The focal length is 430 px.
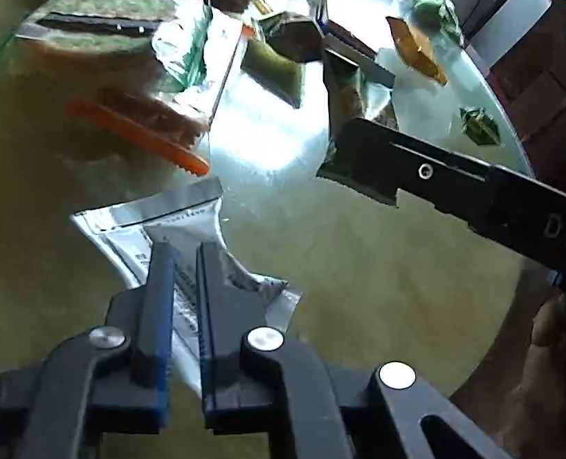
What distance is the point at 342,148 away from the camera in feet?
0.520

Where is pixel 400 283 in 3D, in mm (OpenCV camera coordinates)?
(80, 38, 278)

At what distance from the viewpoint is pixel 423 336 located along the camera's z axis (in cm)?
26.8

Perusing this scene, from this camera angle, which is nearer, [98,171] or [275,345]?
[275,345]

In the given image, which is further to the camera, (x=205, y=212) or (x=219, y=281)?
(x=205, y=212)

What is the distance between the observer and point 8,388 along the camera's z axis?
0.215 feet

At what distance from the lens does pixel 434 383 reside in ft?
0.837

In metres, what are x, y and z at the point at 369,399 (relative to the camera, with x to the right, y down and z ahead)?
(0.019, 0.034, 0.080)

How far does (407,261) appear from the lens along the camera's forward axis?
0.961 ft

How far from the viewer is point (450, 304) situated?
0.300 metres

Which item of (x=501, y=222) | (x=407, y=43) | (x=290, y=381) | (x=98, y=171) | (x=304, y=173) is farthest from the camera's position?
(x=407, y=43)

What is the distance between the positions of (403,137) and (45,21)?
157 mm

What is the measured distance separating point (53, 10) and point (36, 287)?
0.128 metres

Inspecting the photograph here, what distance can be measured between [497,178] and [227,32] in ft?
0.587

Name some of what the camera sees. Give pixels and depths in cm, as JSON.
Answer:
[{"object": "silver sachet", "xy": [186, 239], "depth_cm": 14.7}]

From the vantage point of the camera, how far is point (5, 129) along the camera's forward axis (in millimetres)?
171

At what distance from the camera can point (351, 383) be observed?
0.274 feet

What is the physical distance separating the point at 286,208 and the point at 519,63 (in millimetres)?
1171
